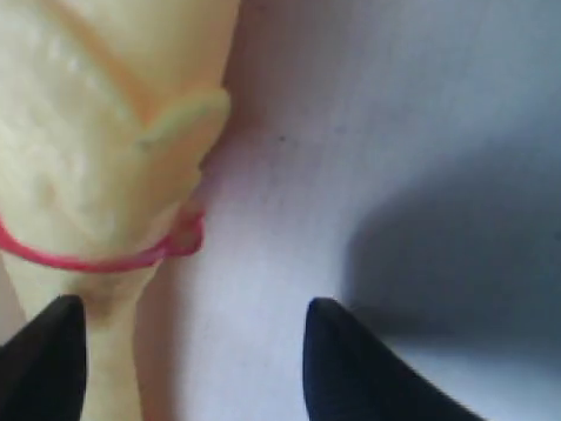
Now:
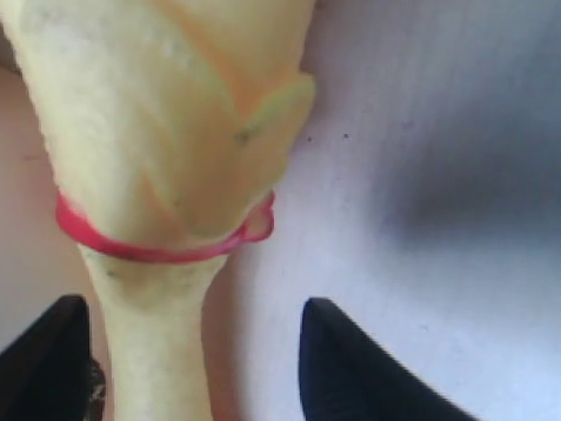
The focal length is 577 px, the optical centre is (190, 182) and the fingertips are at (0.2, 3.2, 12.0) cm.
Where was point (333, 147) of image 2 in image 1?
[268, 157]
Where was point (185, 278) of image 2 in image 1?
[106, 289]
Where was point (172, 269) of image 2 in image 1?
[90, 279]
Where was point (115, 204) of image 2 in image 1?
[23, 207]
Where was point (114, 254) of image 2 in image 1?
[29, 262]
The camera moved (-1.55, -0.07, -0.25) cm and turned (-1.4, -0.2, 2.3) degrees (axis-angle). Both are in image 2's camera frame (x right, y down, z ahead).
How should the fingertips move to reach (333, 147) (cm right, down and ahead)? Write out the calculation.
Same point in image 1: (268, 157)
Lens distortion: small
With the camera's turn undone = (268, 157) rotated by (1.4, 0.2, -2.3) degrees = (269, 140)
Parallax in x = 269 - 333 = -64 px
Pixels from centre = 269 - 190 = 79 px
Depth = (focal length * move right - pixels from centre * move ahead) / parallax = (577 * (-1.55) - 79 * (-0.25)) / (-64) = (-894.35 - (-19.75)) / (-64) = -874.6 / (-64) = 13.7 cm
Right of the camera = (x - centre x) * depth / focal length = (333 - 190) * 13.7 / 577 = 3.4 cm
Down from the camera = (y - centre y) * depth / focal length = (147 - 182) * 13.7 / 577 = -0.8 cm
Offset = (right, down, depth) - fingertips = (3.4, -0.8, 13.7) - (0.2, 3.2, 12.0) = (3.2, -4.0, 1.7) cm
Would the fingertips close on that exact spot? no
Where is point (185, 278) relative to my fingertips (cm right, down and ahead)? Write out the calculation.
Same point in image 1: (106, 289)
Lens distortion: small
With the camera's turn undone = (106, 289) rotated by (1.4, 0.2, -2.3) degrees = (112, 278)
Parallax in x = 112 - 185 = -73 px
Pixels from centre = 112 - 190 = -78 px
Depth = (focal length * move right - pixels from centre * move ahead) / parallax = (577 * (-1.55) - (-78) * (-0.25)) / (-73) = (-894.35 - 19.5) / (-73) = -913.85 / (-73) = 12.5 cm
Right of the camera = (x - centre x) * depth / focal length = (185 - 190) * 12.5 / 577 = -0.1 cm
Down from the camera = (y - centre y) * depth / focal length = (278 - 182) * 12.5 / 577 = 2.1 cm
Offset = (right, down, depth) - fingertips = (-0.1, 2.1, 12.5) - (0.2, 3.2, 12.0) = (-0.3, -1.1, 0.5) cm
Would the fingertips close on that exact spot? maybe
